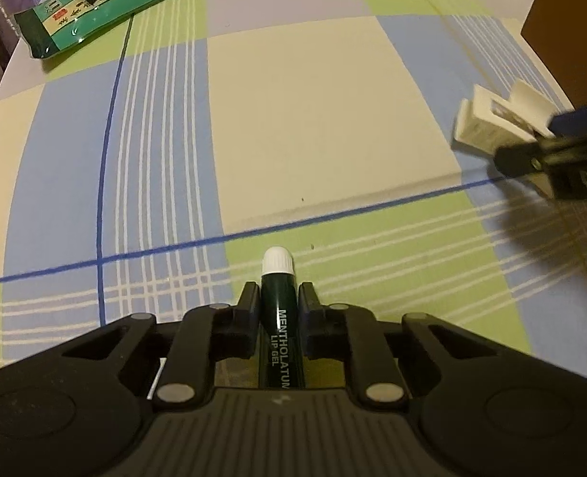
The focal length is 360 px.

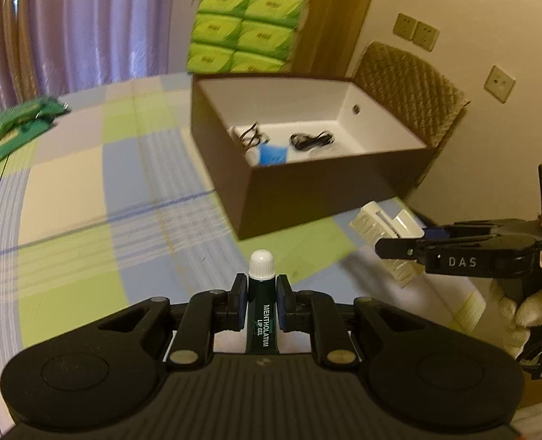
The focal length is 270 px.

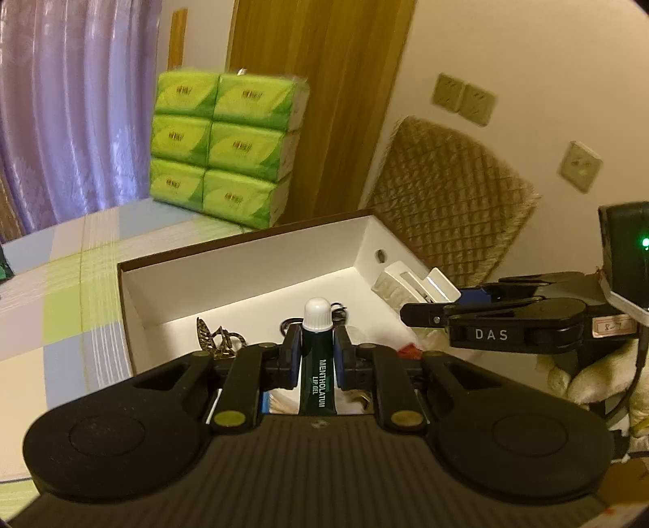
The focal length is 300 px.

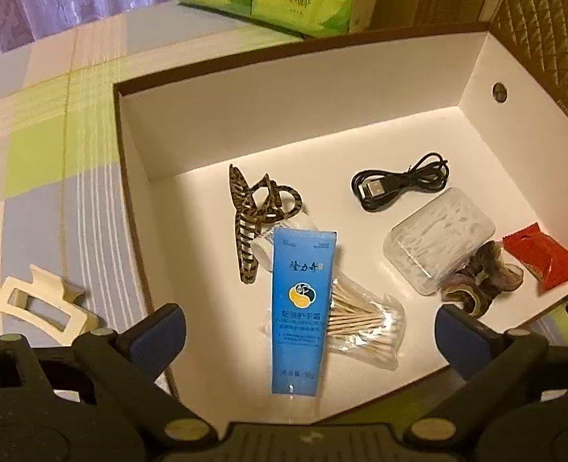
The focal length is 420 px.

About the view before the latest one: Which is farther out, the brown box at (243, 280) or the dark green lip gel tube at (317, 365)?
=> I think the brown box.
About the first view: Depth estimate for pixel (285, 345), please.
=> 12.8 centimetres or so.
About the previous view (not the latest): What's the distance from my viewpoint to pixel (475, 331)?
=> It's roughly 15.5 centimetres from the lens.
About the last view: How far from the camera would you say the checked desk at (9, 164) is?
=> Roughly 37.5 centimetres from the viewpoint.
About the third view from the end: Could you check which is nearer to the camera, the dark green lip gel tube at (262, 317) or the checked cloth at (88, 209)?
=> The dark green lip gel tube is closest.
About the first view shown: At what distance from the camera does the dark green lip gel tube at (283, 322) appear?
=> About 13.4 centimetres.
